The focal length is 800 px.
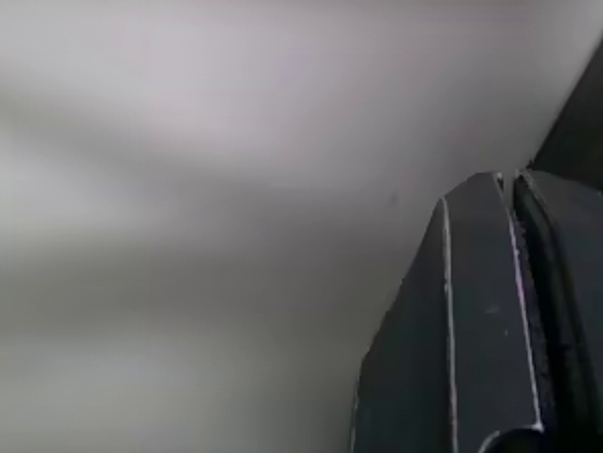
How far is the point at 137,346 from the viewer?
9.8 centimetres

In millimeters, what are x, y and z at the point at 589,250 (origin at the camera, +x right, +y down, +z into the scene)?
(26, 2, 69)

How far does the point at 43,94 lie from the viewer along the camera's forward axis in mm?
97

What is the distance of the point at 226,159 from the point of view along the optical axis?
10.2 centimetres

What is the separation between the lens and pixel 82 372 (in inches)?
3.82

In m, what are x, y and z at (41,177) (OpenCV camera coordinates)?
(-0.030, -0.006, 0.096)

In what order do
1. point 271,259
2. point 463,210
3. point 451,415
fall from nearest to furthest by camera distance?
point 451,415, point 463,210, point 271,259

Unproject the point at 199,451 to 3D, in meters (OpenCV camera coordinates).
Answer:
(-0.012, 0.026, 0.099)

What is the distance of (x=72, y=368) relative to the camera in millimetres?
97

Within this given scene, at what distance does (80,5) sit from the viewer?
0.322 ft

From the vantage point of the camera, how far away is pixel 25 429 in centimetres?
9.6

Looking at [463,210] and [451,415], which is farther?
[463,210]

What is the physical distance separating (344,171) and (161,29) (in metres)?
0.03

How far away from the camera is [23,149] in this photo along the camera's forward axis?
96mm

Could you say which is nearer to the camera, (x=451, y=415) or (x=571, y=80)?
(x=451, y=415)

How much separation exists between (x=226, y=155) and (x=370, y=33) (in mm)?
27

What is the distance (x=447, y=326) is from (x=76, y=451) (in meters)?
0.05

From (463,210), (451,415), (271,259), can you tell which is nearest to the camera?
(451,415)

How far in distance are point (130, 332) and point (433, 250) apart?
0.135ft

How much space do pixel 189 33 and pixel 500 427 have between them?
0.07 metres

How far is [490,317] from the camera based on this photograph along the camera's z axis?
65 mm

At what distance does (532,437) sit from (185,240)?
0.05 metres
